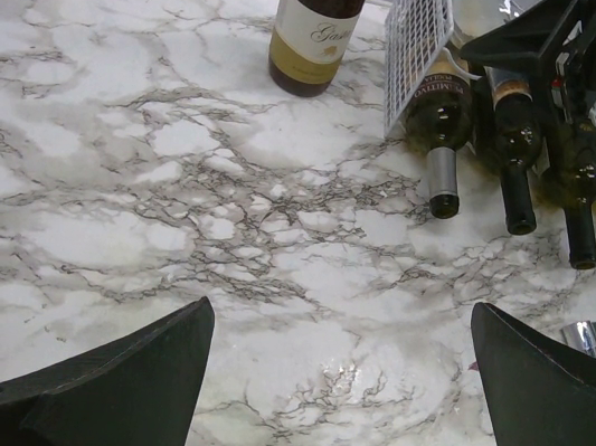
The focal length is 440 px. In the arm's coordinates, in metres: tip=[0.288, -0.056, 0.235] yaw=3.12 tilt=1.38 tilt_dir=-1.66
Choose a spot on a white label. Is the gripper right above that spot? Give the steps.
White label: pixel (319, 38)
Going straight down, the gripper lands at: (253, 411)
Gap right in the image ≈ 0.011 m
Gap up in the image ≈ 0.321 m
Image right, in the arm's axes = (cos(yaw), sin(yaw)) = (cos(3.12), sin(3.12)) = (-1.000, 0.022)
Image up, in the arm's axes = (-sin(yaw), cos(yaw)) = (-0.022, -1.000)
Move = gap right × image right + gap up × image up = 0.011 × (-1.000, 0.022) + 0.321 × (-0.022, -1.000) = (-0.018, -0.321) m
Target = tip + move = (0.288, -0.056) + (-0.018, -0.321) = (0.270, -0.377) m
Distance to move = √((-0.018)² + (-0.321)²) = 0.322 m
Lined up (within 0.02 m)? 0.322 ≥ 0.02, so no
